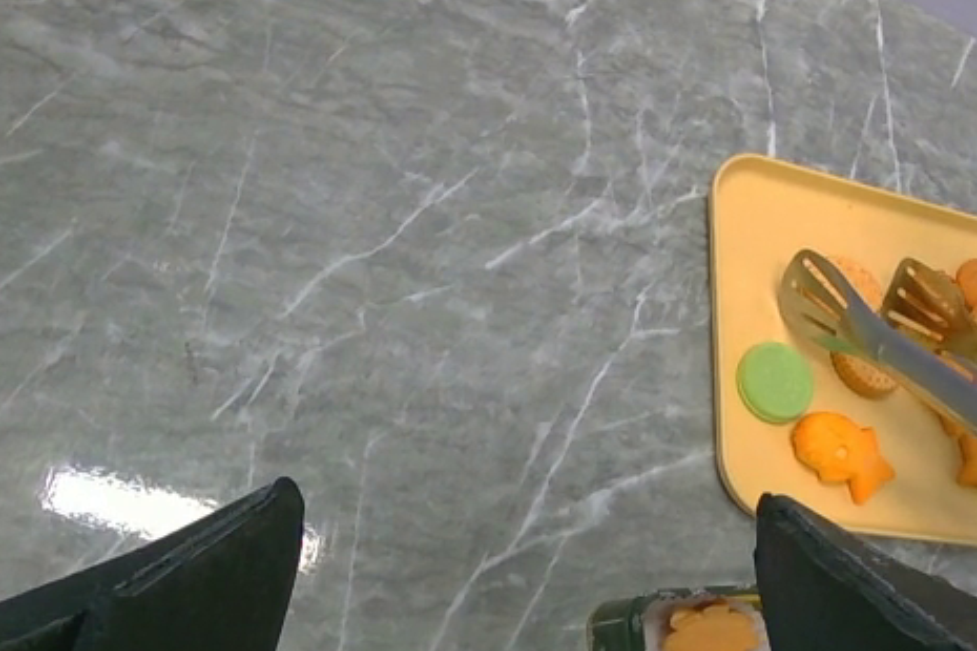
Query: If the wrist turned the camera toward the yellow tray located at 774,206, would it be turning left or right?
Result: Right
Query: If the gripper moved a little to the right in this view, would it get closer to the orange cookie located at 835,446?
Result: Yes
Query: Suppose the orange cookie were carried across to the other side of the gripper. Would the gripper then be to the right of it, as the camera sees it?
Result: Yes
